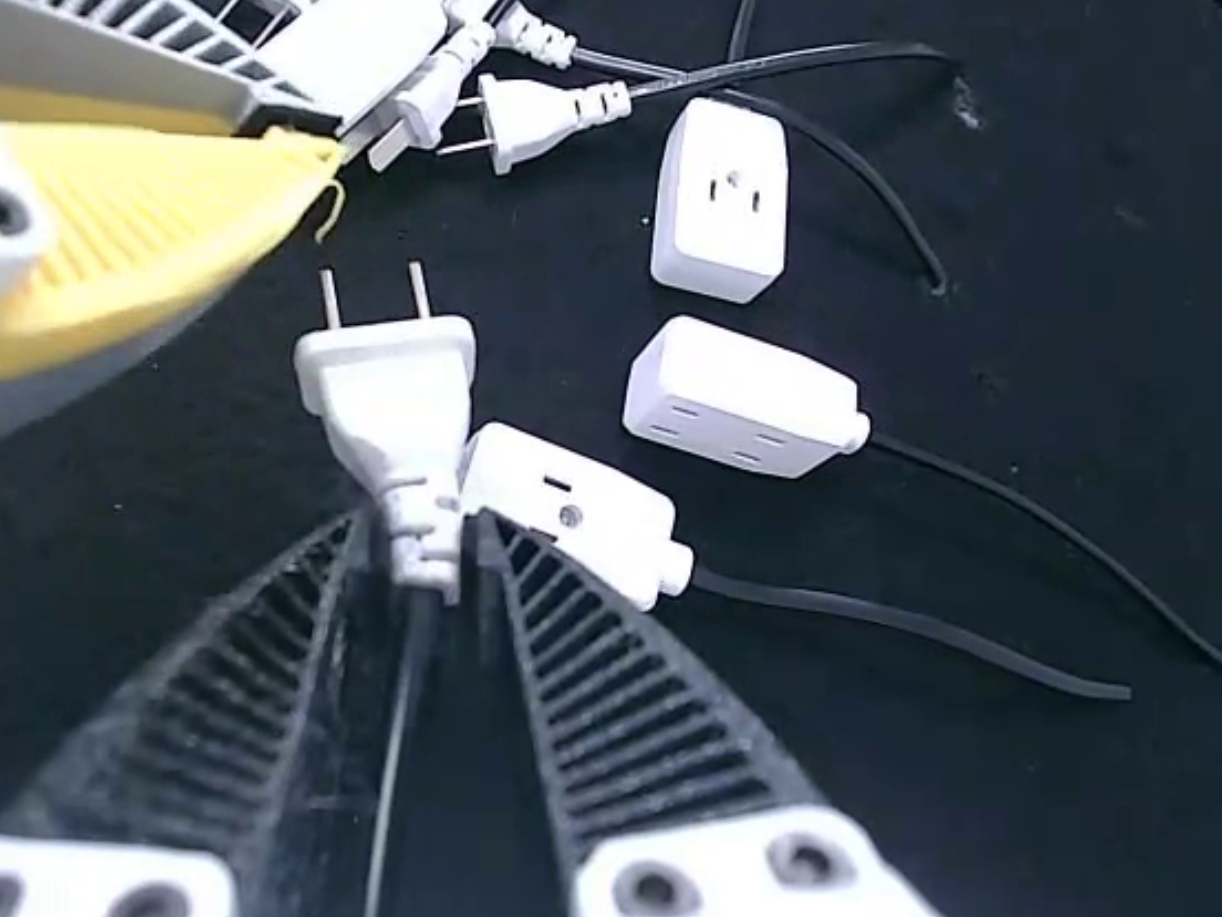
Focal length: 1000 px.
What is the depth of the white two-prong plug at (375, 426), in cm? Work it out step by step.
Physical size: about 1.8 cm
Edge pixels: (323, 422), (466, 433)
Size in the image = sqrt((466 - 323)^2 + (433 - 422)^2) = 143 px
Distance from the camera = focal length * physical size / size in the image = 1000 * 1.8 / 143 = 12.6 cm
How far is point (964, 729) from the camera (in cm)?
24.0
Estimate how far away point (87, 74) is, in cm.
11.6
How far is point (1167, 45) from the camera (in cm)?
33.0
